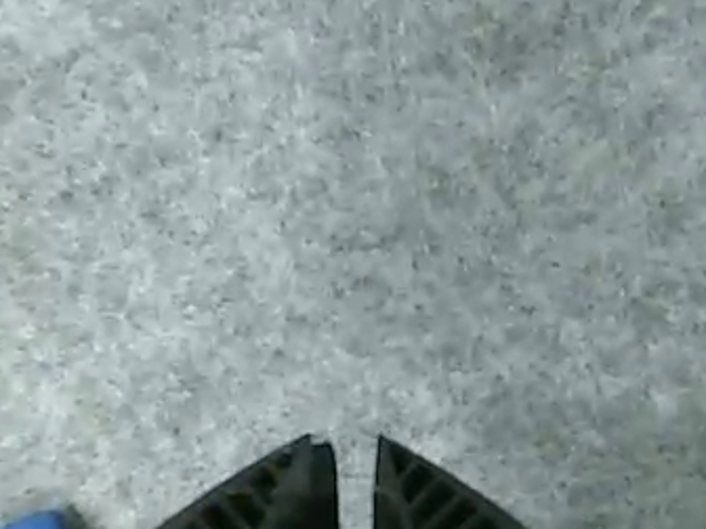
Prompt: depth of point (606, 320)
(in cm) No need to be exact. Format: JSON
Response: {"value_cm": 14}

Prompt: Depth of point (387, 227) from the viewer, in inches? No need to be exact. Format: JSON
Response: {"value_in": 6}

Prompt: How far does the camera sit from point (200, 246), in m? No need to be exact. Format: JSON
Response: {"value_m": 0.15}

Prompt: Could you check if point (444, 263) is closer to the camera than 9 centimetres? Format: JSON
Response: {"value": false}

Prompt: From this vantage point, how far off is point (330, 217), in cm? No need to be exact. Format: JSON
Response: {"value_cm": 14}

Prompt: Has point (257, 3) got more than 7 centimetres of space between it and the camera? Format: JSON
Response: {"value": true}

